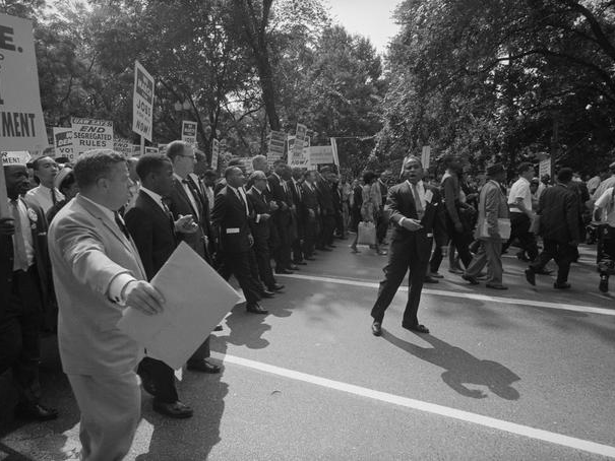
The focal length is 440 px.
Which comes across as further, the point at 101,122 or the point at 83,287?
the point at 101,122

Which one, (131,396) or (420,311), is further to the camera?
(420,311)

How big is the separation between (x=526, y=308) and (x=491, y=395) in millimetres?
2874

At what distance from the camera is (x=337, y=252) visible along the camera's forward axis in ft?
36.9

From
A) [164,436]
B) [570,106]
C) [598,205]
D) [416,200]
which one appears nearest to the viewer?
[164,436]

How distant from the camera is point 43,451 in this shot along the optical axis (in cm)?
296

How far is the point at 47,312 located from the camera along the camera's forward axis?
408 cm

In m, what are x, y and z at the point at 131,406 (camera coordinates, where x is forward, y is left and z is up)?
(2.21, 0.89, -0.89)

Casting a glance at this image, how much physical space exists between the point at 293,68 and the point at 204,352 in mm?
21594

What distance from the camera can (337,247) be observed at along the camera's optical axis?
12.2 m

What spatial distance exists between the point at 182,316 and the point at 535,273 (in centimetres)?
699

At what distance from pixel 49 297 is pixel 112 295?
285 centimetres

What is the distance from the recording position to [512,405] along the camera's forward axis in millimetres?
3568

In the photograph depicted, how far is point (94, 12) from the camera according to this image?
24490mm

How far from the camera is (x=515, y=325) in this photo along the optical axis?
215 inches

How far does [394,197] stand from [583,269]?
5716 mm

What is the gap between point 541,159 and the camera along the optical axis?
14.5m

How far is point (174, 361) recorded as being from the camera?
6.63 ft

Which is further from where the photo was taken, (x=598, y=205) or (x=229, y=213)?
(x=598, y=205)

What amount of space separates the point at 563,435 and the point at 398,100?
1490 centimetres

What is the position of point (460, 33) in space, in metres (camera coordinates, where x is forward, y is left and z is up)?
(13.42, -4.59, 5.92)

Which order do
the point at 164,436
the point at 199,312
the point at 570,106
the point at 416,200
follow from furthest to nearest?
the point at 570,106 > the point at 416,200 > the point at 164,436 > the point at 199,312

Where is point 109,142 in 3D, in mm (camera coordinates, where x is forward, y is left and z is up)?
(8115, 3675, 1629)
